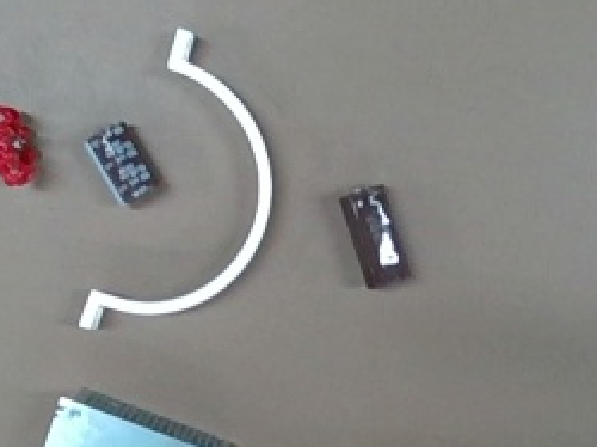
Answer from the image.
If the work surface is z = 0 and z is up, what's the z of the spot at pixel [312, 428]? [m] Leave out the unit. 0.000
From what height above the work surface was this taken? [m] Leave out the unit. 0.607
